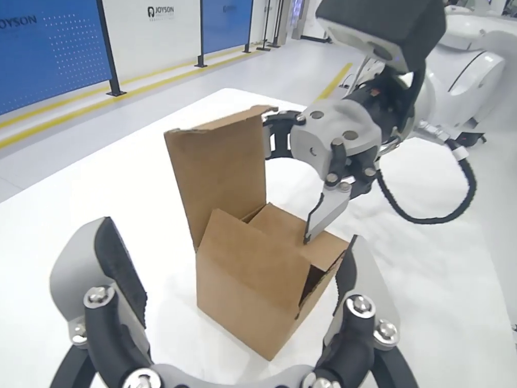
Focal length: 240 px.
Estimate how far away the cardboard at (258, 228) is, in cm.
15.7
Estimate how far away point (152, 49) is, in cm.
233.3
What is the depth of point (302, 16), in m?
4.490
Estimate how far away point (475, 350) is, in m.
0.212
